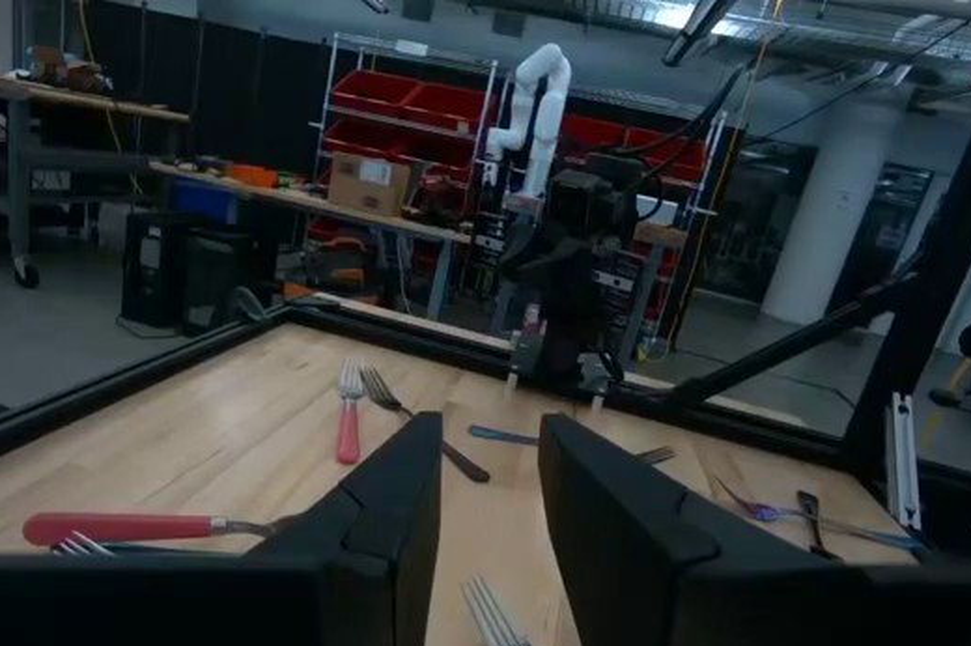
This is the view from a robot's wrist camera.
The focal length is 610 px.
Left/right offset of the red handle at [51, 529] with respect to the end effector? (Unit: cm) Roughly 22.8 centimetres to the left for the red handle at [51, 529].
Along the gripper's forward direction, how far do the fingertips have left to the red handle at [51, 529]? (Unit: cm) Approx. 17.7 centimetres.
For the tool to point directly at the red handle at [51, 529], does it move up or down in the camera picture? The gripper should go down.
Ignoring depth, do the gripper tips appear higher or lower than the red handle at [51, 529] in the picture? In the picture, the gripper tips appear higher than the red handle at [51, 529].
